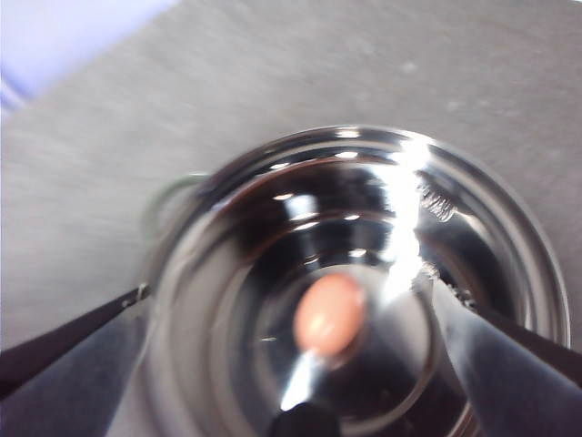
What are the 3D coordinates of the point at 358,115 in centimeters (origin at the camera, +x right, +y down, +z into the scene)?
(7.0, -11.8, 47.5)

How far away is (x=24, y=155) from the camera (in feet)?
1.78

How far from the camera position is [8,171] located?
0.53m

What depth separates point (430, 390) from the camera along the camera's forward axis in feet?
0.89

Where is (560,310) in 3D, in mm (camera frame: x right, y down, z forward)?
(126, 45, 198)

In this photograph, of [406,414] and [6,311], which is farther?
[6,311]

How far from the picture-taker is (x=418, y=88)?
47.9 centimetres

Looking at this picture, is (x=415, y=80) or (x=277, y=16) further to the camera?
(x=277, y=16)

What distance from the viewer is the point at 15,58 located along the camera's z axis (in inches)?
45.07

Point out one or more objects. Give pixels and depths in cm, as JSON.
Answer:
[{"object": "shiny pot", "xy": [510, 209], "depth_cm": 22.8}, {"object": "pinkish egg", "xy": [330, 315], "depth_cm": 27.0}]

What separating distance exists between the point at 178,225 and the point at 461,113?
1.099ft

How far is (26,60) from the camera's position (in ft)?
3.81

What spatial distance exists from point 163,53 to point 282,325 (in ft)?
1.54

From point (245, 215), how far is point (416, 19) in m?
0.41

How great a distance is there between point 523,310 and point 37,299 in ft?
1.43

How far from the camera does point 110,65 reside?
0.62m

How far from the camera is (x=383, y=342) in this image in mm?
315

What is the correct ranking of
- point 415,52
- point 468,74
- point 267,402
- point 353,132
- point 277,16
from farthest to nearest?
point 277,16 > point 415,52 > point 468,74 > point 267,402 > point 353,132
